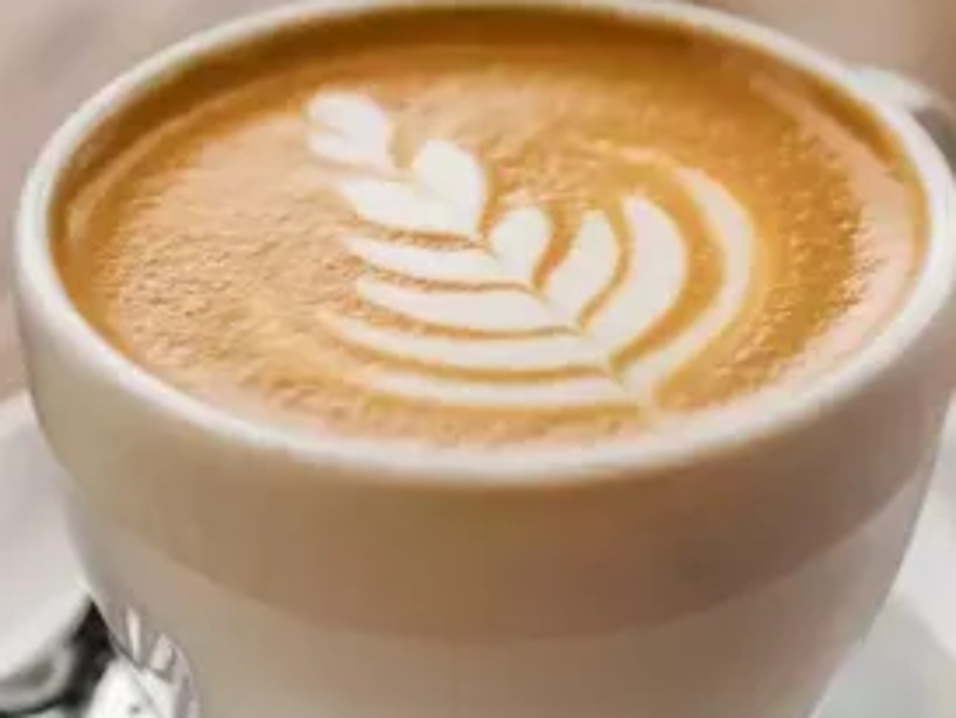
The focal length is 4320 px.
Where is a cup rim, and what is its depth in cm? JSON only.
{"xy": [537, 457], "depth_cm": 41.1}
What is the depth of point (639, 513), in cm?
40.9
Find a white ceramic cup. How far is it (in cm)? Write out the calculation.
Position in the image: (499, 583)
Edges: (99, 590), (898, 562)
Apparent size = sqrt((898 - 99)^2 + (590 - 562)^2) = 799 px
Actual size ≈ 7.8 cm
Depth = focal length * actual size / apparent size = 4320 * 7.8 / 799 = 42.2 cm
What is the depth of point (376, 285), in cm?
44.6
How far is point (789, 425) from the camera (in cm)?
41.6
